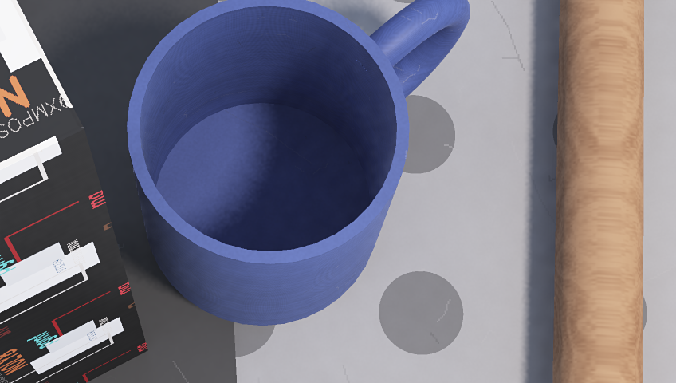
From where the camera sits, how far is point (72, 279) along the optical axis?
32.6 cm

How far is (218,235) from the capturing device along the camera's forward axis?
1.467 feet

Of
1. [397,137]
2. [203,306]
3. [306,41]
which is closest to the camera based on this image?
[397,137]

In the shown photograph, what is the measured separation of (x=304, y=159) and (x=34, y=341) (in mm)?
120

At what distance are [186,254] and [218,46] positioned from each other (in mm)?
56

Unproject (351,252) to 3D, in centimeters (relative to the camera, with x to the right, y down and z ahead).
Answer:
(0.3, 1.5, 39.2)

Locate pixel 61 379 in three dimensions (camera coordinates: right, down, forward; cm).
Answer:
(-7.2, 4.9, 41.5)

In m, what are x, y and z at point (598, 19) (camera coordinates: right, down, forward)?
(0.074, -0.049, 0.451)

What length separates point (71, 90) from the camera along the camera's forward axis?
460mm

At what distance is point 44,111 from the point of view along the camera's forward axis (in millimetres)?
245

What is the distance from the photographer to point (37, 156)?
0.246 meters

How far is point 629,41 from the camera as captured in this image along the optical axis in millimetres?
451

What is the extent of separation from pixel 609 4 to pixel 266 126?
0.342 feet

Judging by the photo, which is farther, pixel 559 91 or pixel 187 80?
pixel 559 91

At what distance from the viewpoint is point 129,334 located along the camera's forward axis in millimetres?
407

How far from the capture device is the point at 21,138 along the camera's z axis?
0.800ft

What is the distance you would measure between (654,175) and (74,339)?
0.601 ft

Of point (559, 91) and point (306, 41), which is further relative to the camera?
point (559, 91)

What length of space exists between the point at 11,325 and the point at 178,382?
0.110 meters

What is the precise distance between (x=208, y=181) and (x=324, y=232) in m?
0.036

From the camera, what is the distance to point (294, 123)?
458mm

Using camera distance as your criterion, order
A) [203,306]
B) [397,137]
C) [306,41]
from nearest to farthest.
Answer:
[397,137] → [306,41] → [203,306]
